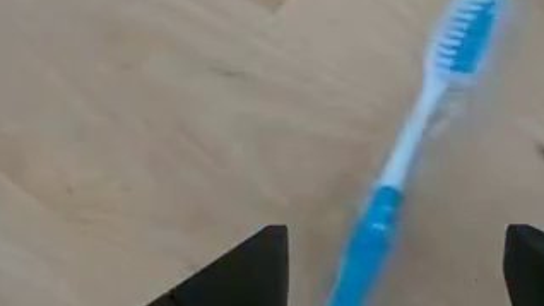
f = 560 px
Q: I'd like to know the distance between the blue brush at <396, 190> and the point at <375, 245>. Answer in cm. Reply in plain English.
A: Just about 1.8 cm.
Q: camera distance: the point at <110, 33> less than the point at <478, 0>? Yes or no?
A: No.
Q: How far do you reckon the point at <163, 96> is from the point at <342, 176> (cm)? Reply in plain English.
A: The distance is about 6.3 cm.
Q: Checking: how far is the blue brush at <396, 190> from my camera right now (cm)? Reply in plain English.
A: Close to 16.4 cm.
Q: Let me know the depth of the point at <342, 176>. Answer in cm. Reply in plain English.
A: It's 16.9 cm away.
